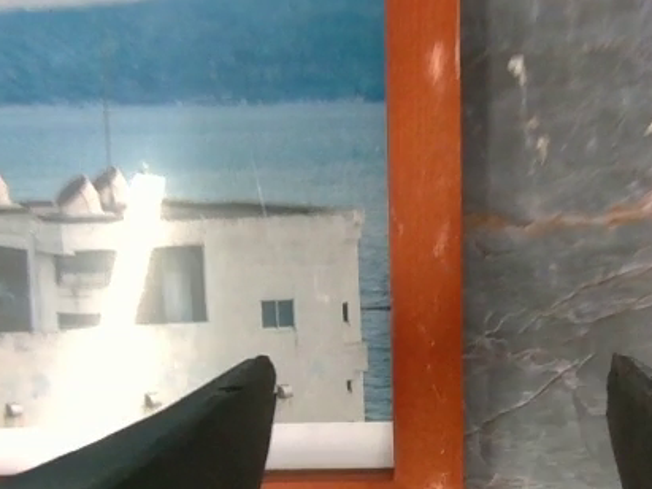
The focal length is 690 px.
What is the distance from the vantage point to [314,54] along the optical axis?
208 millimetres

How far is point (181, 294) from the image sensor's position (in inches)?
8.69

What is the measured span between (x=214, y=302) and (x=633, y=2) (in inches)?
6.21

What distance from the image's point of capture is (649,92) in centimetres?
20.0

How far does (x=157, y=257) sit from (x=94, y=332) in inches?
1.20

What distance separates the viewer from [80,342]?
22.4 centimetres

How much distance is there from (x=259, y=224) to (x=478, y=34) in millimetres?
88

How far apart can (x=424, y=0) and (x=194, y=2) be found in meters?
0.069

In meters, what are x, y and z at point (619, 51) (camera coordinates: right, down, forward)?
(0.090, -0.059, 0.202)

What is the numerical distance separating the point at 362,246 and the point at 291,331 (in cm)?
3.4

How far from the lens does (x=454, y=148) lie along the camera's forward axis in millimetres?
192

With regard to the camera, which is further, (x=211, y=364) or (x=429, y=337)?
(x=211, y=364)

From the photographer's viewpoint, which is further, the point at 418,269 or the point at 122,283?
the point at 122,283

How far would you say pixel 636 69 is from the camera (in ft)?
0.659

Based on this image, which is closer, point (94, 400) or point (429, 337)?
point (429, 337)

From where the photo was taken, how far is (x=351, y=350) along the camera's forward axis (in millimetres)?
213

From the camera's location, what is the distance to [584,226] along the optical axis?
8.03 inches

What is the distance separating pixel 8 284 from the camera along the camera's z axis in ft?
0.745

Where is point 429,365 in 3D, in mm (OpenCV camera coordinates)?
(30, 35, 195)

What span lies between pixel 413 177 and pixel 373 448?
0.082 metres

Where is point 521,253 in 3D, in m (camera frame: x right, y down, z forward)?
(0.061, 0.003, 0.207)
